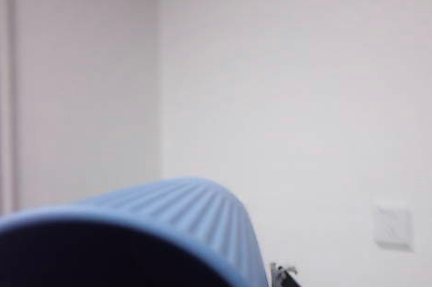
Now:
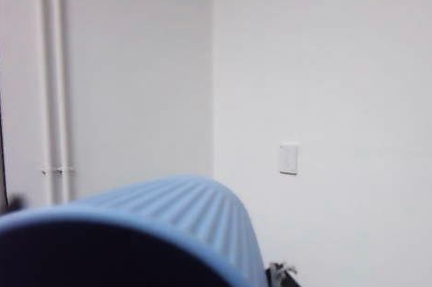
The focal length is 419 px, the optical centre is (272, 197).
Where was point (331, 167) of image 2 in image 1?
[275, 219]
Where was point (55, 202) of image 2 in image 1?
hidden
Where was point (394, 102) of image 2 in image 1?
[329, 161]
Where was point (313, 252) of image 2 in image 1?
out of view
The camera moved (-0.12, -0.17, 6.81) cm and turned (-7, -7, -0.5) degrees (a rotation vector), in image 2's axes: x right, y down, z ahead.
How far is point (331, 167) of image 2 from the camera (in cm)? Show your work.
Match in image 1: (275, 219)
Lens distortion: small
Corrected for the turn = (275, 219) rotated by (7, 7, 0.5) degrees = (327, 168)
Shift in x = 327 - 331 = -4 px, too small to triangulate
Estimated depth ~ 107.3 cm
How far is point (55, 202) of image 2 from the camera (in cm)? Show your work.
Match in image 1: hidden, so can't triangulate
Estimated depth ~ 122.6 cm
